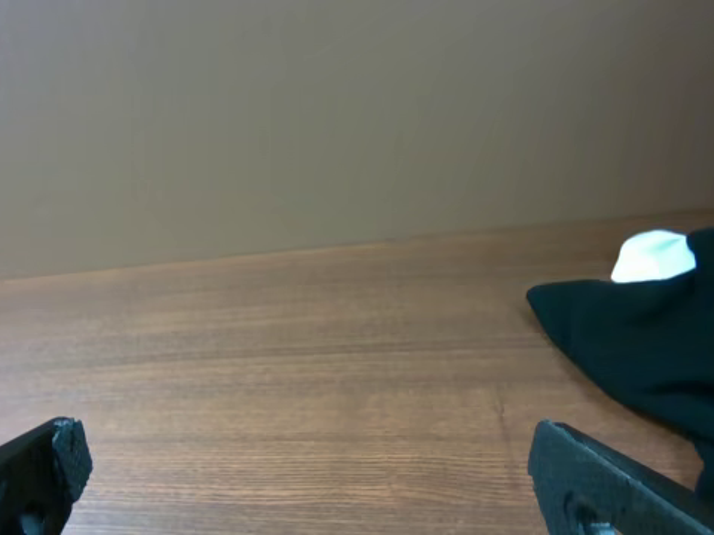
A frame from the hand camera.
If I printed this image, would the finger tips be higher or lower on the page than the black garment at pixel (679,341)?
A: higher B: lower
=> B
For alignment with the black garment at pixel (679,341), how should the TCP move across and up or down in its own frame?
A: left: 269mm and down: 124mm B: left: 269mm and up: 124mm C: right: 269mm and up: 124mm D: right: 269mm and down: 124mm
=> D
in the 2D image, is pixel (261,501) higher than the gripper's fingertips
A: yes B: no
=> B
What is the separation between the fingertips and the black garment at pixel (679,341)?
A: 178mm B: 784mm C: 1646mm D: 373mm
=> D
